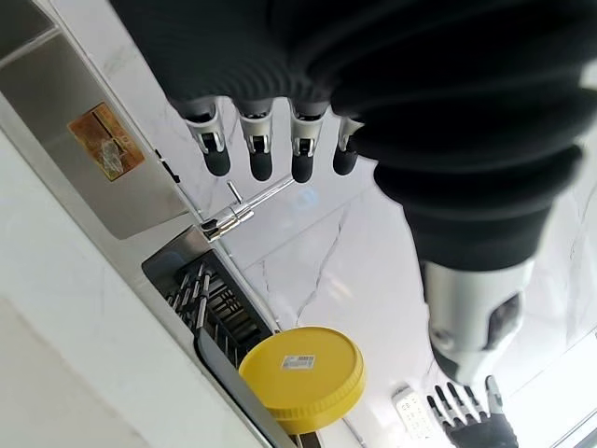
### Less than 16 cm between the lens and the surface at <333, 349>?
no

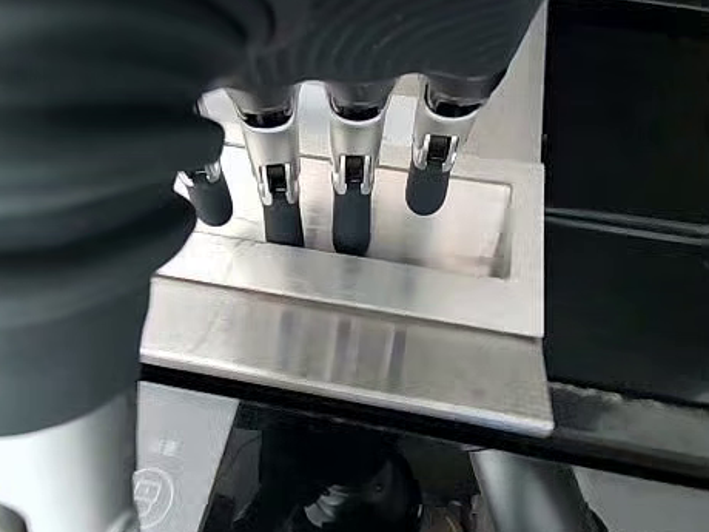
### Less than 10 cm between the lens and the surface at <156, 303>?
no

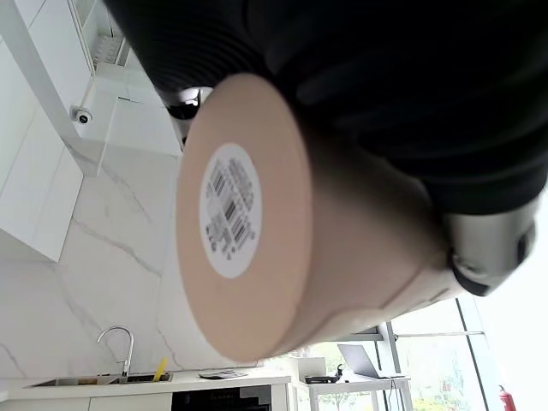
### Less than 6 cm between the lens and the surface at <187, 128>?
no

